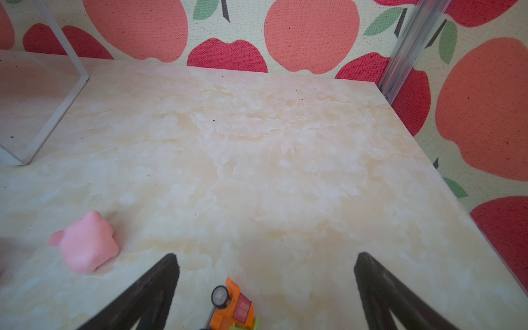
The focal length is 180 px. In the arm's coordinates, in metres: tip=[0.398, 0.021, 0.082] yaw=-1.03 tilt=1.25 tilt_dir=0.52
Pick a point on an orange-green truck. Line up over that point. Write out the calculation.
Orange-green truck: pixel (232, 307)
Going straight down, the gripper lands at: (259, 295)
Gap right in the picture ≈ -0.017 m
Gap up in the picture ≈ -0.012 m
Picture right, in the arm's axes = (cos(yaw), sin(yaw)) = (cos(-1.03), sin(-1.03)) = (0.515, -0.857)
Picture up, in the arm's axes = (-sin(yaw), cos(yaw)) = (0.857, 0.515)
Move = gap right × picture right + gap up × picture up = -0.017 × (0.515, -0.857) + (-0.012) × (0.857, 0.515) = (-0.019, 0.008) m
Target = tip + move = (0.398, 0.021) + (-0.019, 0.008) = (0.379, 0.029) m
Length of the move = √((-0.019)² + 0.008²) = 0.021 m
Lined up already (within 0.02 m)? 0.021 ≥ 0.02, so no
